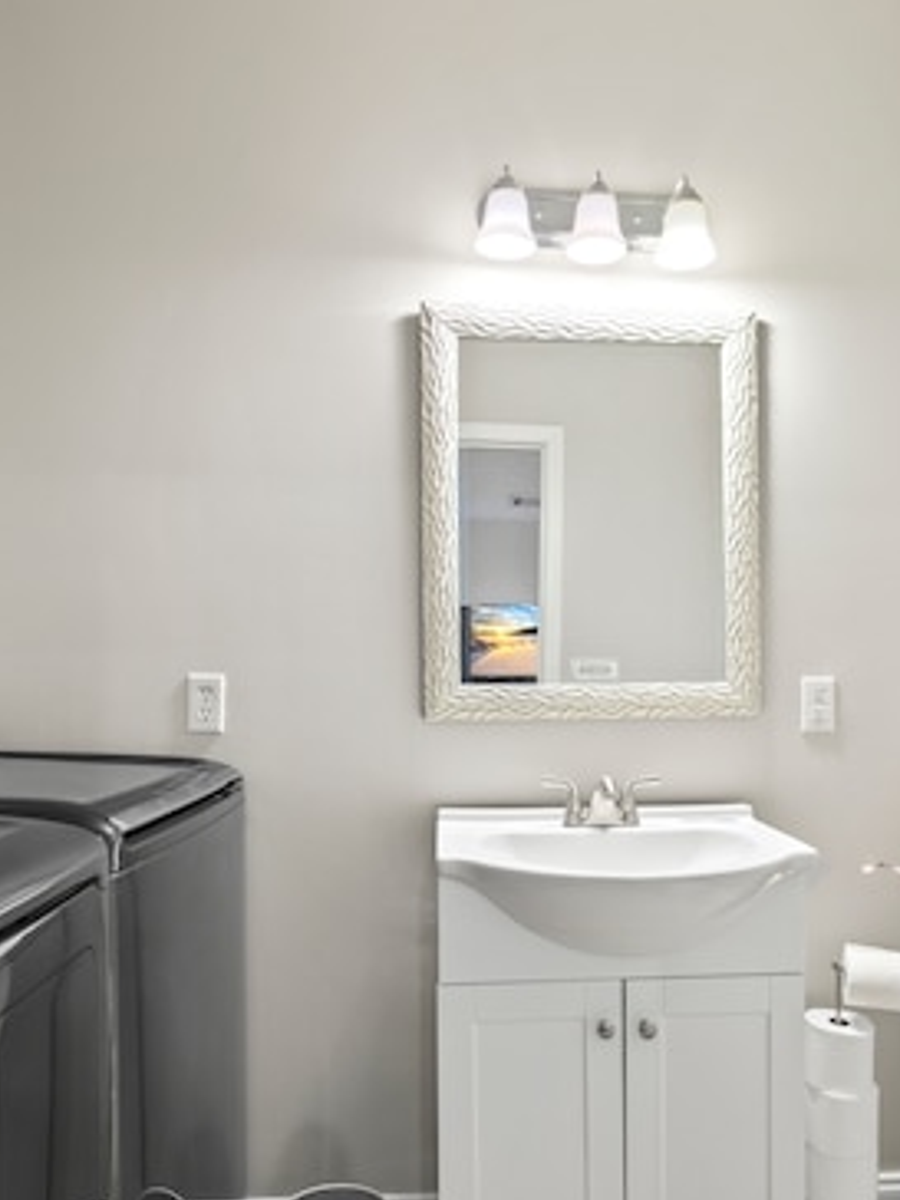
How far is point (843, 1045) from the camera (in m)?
1.698
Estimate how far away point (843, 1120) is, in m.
1.687
